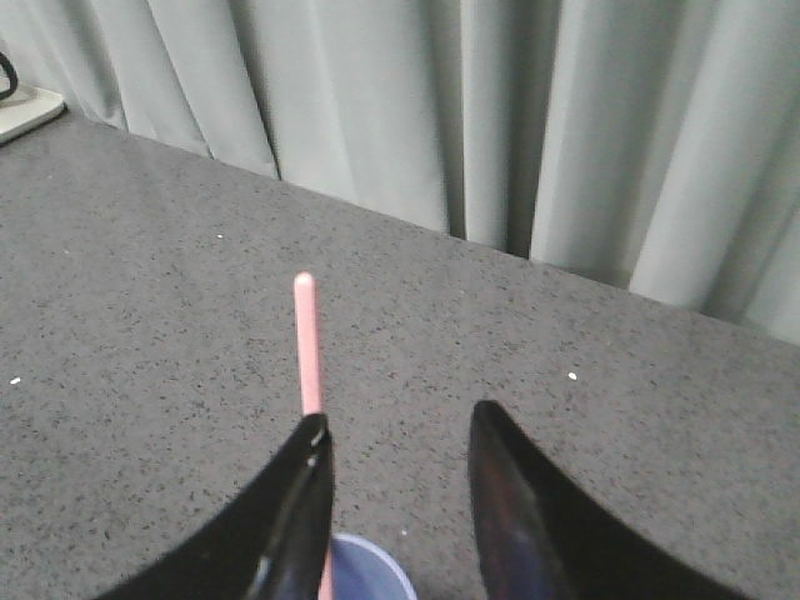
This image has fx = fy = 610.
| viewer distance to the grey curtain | 0.44 meters. |
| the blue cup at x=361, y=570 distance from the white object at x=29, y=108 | 0.76 meters. |
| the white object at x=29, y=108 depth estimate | 0.77 meters. |
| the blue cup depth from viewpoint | 0.25 meters. |
